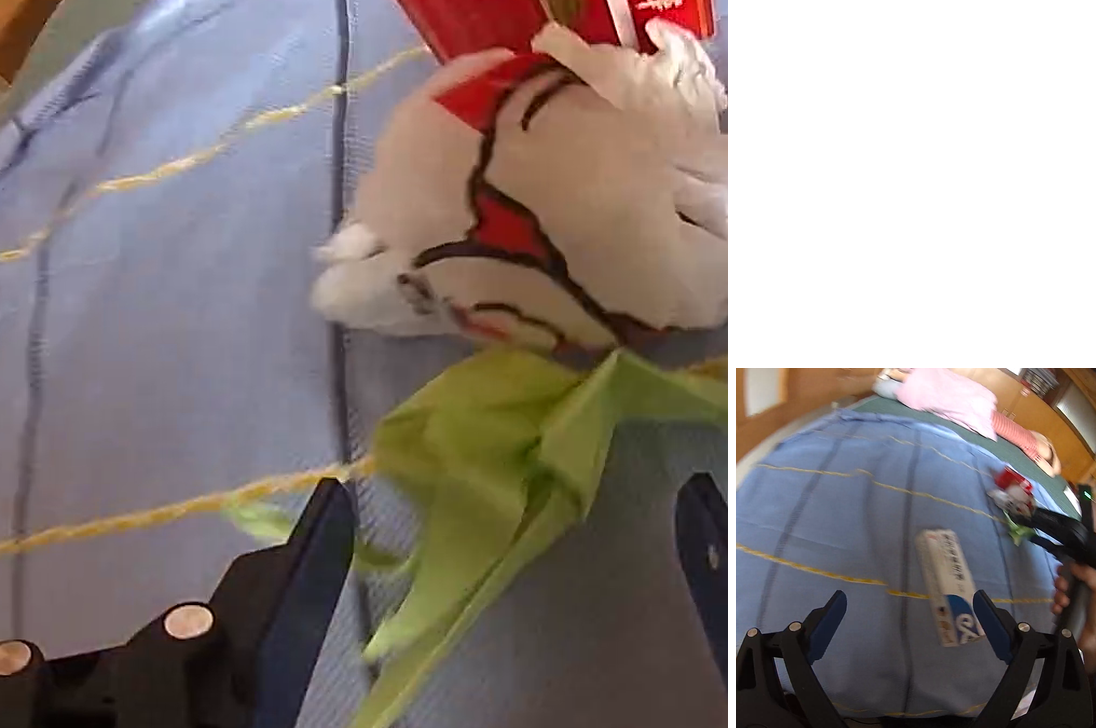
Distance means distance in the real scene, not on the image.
What's the spatial distance between point (x=266, y=455) and point (x=633, y=607)? Answer: 11.1 cm
Is point (x=266, y=455) farther from the camera than point (x=165, y=309), or is it the other way around? Answer: point (x=165, y=309)
Is it the case that point (x=314, y=319) lies farther from the camera than point (x=439, y=369)? Write 1 for yes and 0 for no. Answer: 1
How far apart are point (x=439, y=369) and point (x=57, y=677) in real space, point to point? Answer: 12.6 cm
Say which is more distant from the camera: point (x=409, y=504) or point (x=633, y=607). Answer: point (x=409, y=504)
Find the depth of point (x=57, y=677). Answer: 7.8 cm
Using depth, how far is point (x=314, y=319) from point (x=165, y=309)? Answer: 7.4 cm
